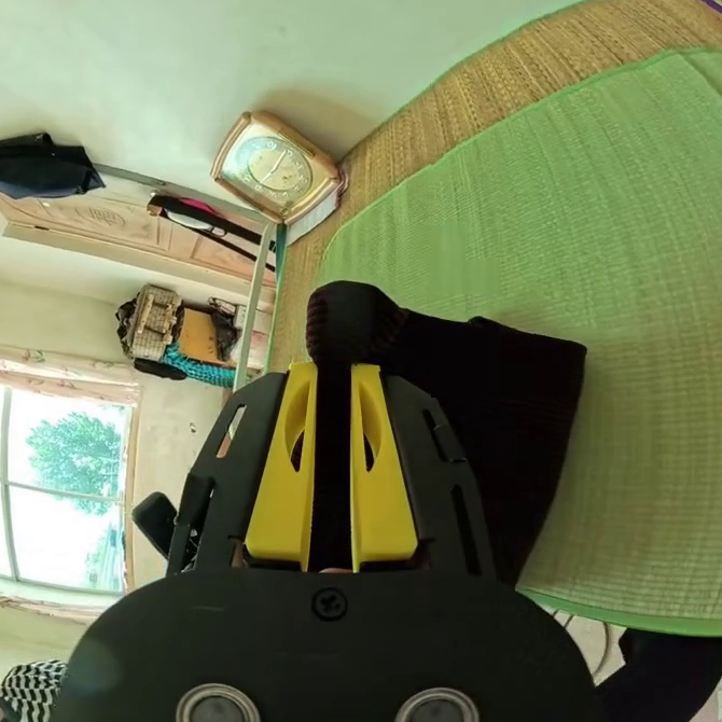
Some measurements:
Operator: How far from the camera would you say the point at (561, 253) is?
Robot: Close to 33.5 cm.
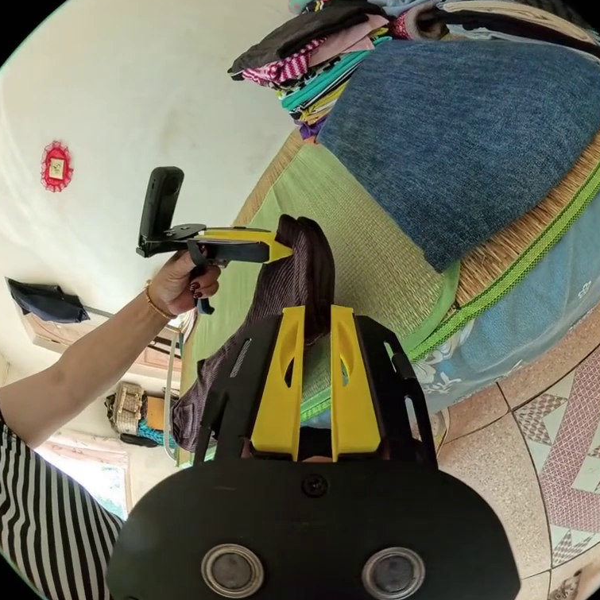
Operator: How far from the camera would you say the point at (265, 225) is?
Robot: Close to 71.2 cm.
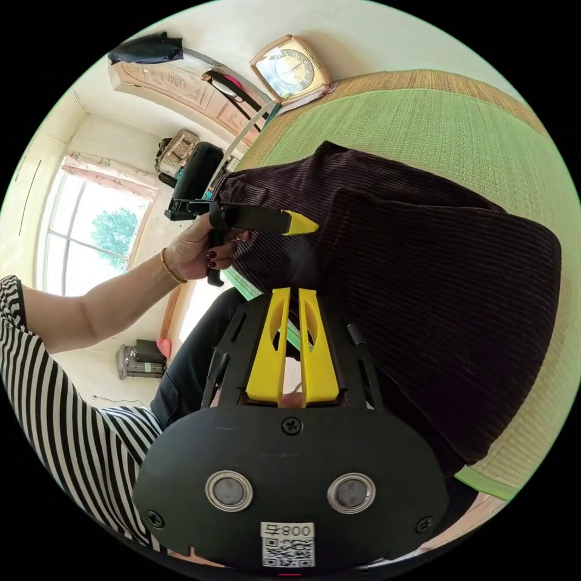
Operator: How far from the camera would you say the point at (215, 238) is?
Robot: Close to 19.9 cm.
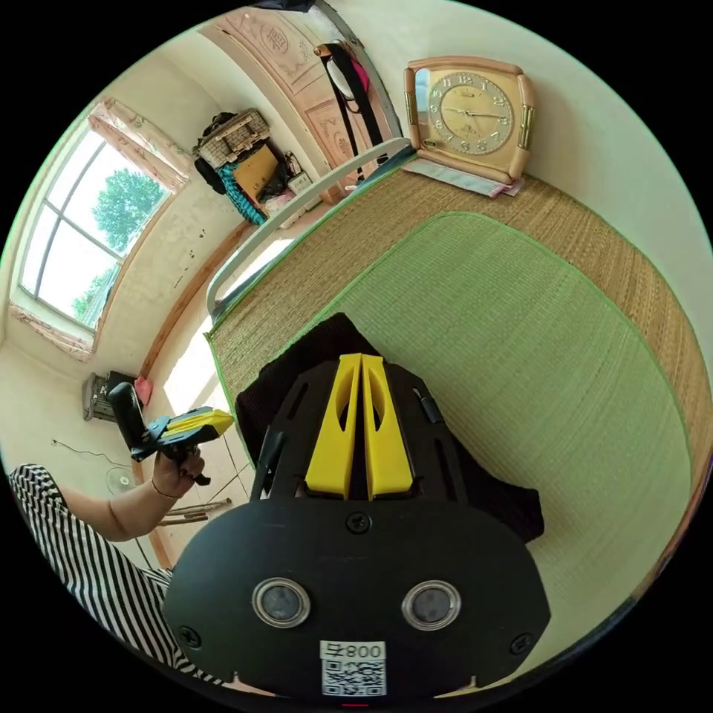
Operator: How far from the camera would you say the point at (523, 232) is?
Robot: Close to 28.5 cm.
